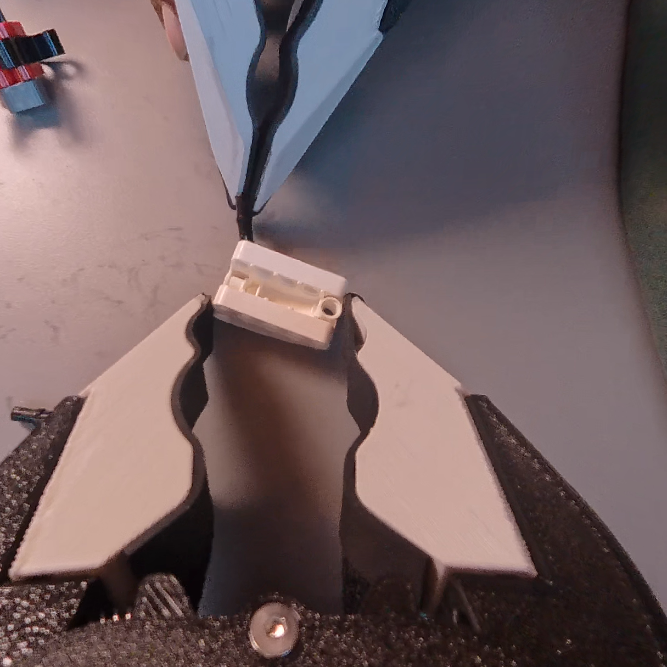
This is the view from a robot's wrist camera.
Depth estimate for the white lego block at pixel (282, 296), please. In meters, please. 0.147 m
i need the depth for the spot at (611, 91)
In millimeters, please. 208 mm
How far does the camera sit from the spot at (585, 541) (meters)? 0.070 m
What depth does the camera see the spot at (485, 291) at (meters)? 0.172 m
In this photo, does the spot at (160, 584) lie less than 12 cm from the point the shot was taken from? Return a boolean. true
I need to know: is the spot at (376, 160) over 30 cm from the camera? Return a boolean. false
